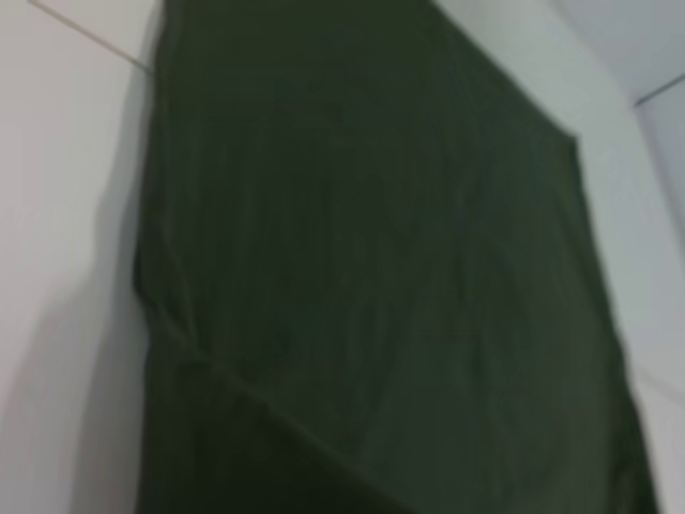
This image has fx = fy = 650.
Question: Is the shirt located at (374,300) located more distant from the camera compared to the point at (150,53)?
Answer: yes

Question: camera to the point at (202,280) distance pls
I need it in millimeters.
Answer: 288 mm

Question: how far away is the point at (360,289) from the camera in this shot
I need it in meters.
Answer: 0.375 m

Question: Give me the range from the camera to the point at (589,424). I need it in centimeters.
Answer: 53.8 cm

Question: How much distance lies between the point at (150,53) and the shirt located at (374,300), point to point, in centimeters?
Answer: 17.9 cm

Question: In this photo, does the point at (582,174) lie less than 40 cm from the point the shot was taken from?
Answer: no

